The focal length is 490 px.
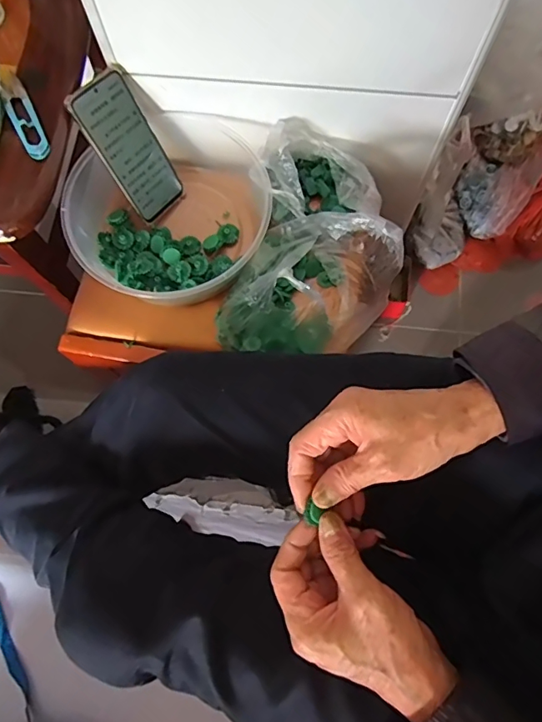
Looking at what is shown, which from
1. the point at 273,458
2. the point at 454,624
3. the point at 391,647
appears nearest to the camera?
the point at 391,647

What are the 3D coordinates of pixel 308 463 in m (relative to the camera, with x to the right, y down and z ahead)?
(0.027, 0.075, 0.363)

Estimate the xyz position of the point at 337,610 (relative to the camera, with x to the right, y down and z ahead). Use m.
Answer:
(0.045, 0.171, 0.336)

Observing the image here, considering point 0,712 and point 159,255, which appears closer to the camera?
point 159,255

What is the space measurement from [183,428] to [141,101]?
0.402 meters

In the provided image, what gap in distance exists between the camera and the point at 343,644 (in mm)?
323

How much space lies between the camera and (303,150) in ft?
2.045

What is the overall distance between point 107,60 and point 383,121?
0.321 meters

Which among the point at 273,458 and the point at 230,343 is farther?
the point at 230,343

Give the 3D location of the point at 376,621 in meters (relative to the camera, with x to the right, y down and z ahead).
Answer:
(0.069, 0.170, 0.320)

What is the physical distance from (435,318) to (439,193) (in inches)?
9.97

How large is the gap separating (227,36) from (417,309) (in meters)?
0.562

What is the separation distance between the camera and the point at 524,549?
0.368 m

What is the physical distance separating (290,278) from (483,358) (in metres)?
0.187

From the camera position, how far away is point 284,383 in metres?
0.458

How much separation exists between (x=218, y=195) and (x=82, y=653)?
0.526 meters

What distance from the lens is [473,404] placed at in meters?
0.336

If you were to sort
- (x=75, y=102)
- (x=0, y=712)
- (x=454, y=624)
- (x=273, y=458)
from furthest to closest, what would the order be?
(x=0, y=712) → (x=75, y=102) → (x=273, y=458) → (x=454, y=624)

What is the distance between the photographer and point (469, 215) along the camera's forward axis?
2.919 feet

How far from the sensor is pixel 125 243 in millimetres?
625

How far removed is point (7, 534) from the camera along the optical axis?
53.6 cm

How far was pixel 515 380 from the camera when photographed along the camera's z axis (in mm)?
328

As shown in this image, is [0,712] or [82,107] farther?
[0,712]
